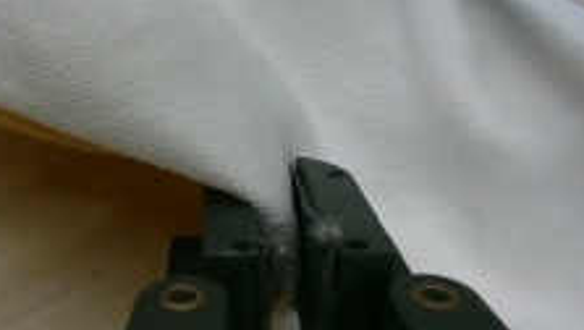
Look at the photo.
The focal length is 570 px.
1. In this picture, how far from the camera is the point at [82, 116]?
Approximately 0.090 metres.
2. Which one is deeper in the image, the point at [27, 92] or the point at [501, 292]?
The point at [501, 292].
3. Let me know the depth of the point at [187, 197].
Approximately 0.162 metres.
